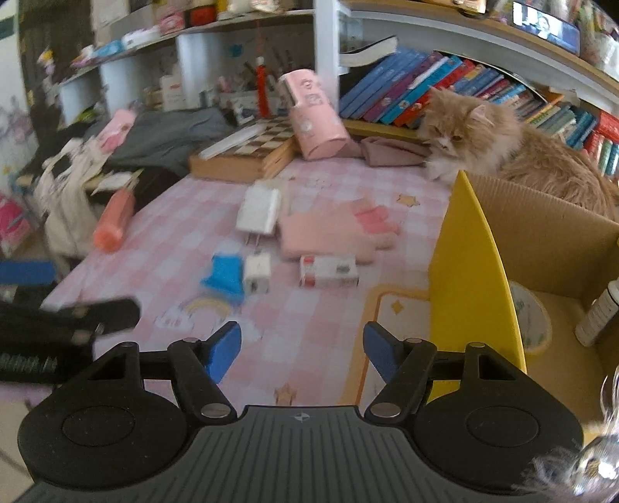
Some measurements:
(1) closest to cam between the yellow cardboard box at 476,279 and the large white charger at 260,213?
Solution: The yellow cardboard box.
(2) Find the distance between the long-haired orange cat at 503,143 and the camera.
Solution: 35.0 centimetres.
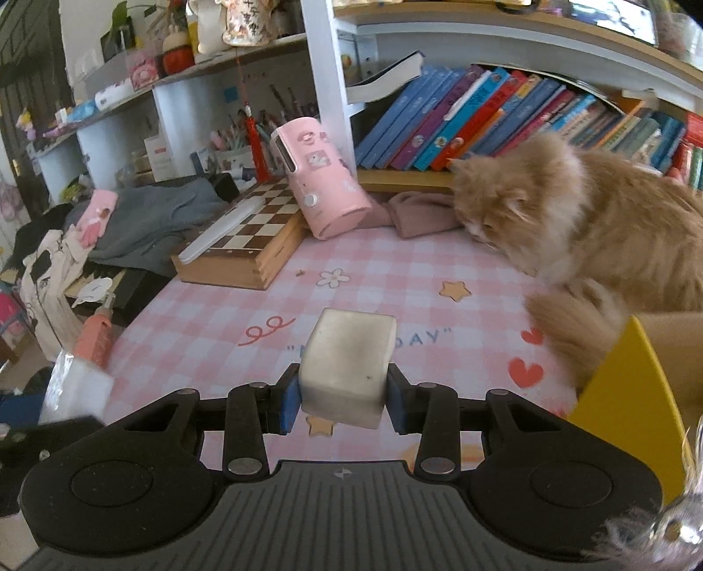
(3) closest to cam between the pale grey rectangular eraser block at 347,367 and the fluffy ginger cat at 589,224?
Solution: The pale grey rectangular eraser block.
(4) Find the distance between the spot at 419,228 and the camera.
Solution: 43.5 centimetres.
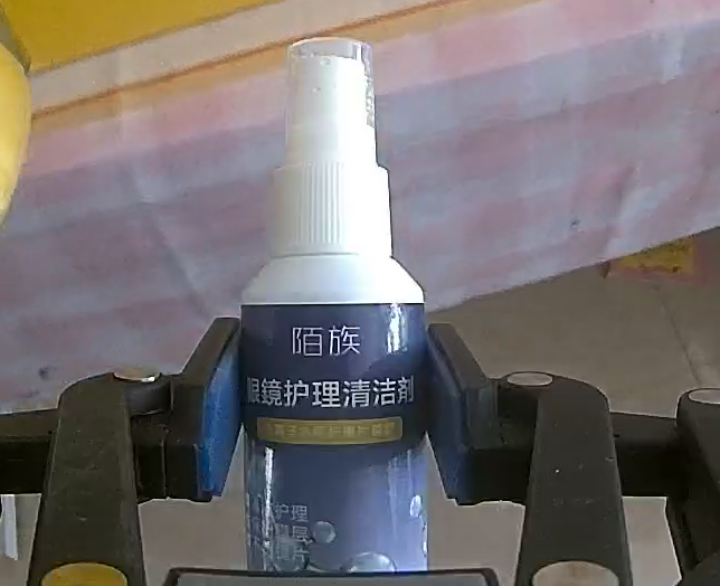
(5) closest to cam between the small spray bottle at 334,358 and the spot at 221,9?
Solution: The small spray bottle at 334,358.
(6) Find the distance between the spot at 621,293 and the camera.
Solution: 107.1 centimetres.
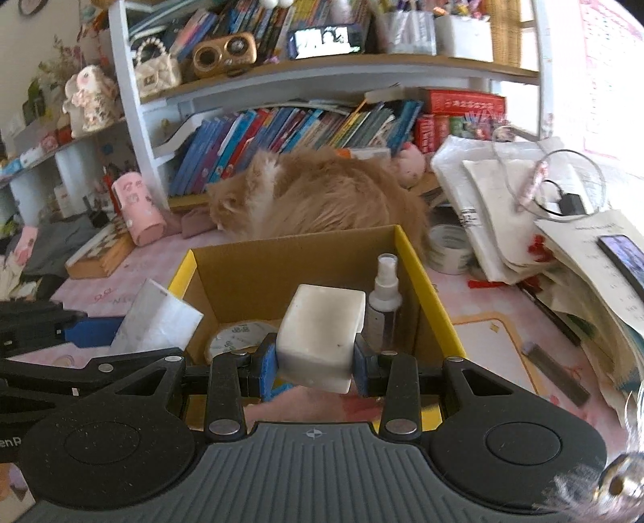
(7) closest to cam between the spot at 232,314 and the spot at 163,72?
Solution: The spot at 232,314.
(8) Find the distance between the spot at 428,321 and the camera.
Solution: 22.6 centimetres.
